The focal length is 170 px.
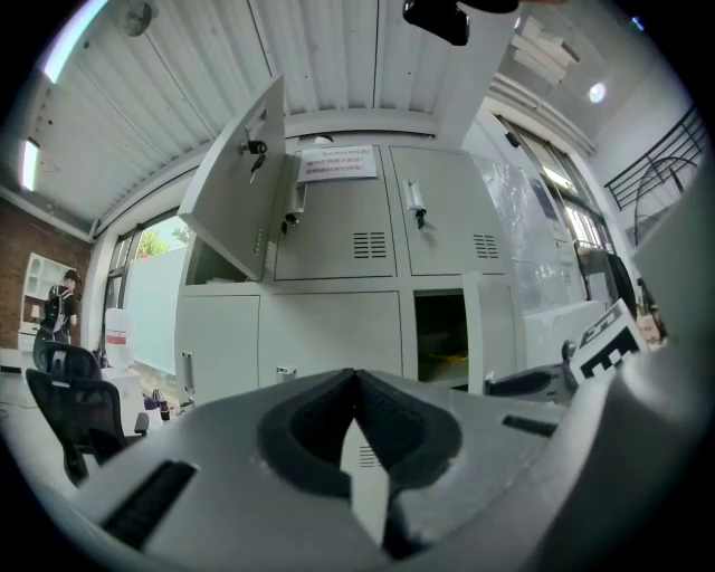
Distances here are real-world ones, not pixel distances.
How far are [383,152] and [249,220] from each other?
42.3 cm

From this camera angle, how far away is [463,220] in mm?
366

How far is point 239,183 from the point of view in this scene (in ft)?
0.624

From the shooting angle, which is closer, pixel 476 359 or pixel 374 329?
pixel 476 359

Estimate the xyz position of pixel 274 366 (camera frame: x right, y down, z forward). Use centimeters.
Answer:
(-16.3, 16.5, 30.0)

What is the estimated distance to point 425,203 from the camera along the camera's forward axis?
37.7cm

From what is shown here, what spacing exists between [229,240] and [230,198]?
56 millimetres

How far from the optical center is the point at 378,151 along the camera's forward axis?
1.382 feet

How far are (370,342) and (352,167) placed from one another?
17.49 inches

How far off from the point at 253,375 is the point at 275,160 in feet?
1.658

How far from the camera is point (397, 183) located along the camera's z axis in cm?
39.3

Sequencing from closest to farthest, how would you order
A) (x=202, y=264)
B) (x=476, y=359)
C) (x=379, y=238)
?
(x=476, y=359)
(x=379, y=238)
(x=202, y=264)

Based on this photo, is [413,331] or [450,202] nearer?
[413,331]

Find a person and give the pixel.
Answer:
(56,301)

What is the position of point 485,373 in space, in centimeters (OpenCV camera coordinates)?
(18.1, 12.4, 18.3)

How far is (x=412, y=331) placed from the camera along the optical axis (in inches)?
12.27

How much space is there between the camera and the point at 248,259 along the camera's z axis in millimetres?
268

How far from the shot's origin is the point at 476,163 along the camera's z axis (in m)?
0.510
